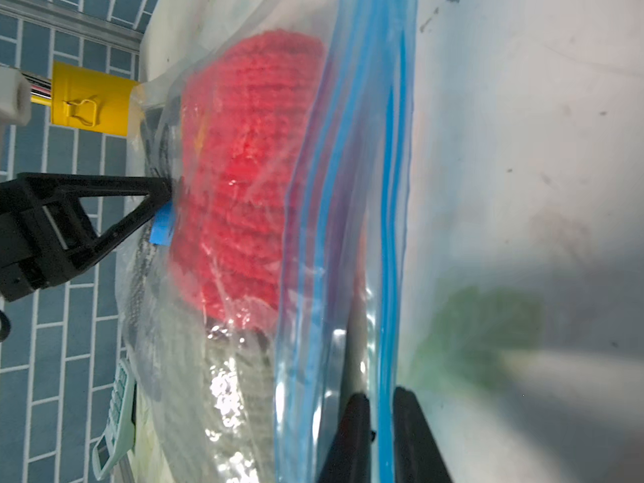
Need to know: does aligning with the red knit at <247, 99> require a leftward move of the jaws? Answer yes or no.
Yes.

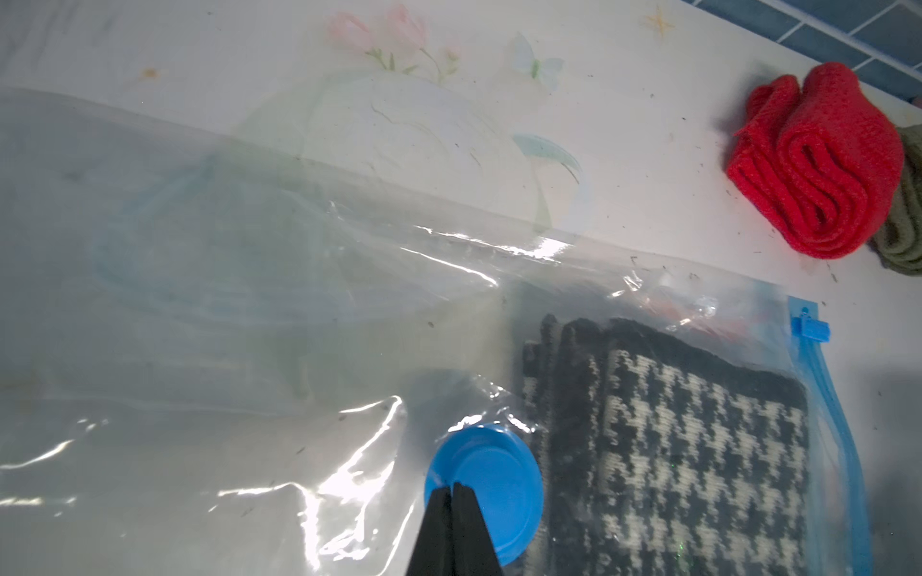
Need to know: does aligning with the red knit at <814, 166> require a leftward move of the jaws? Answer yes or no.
No.

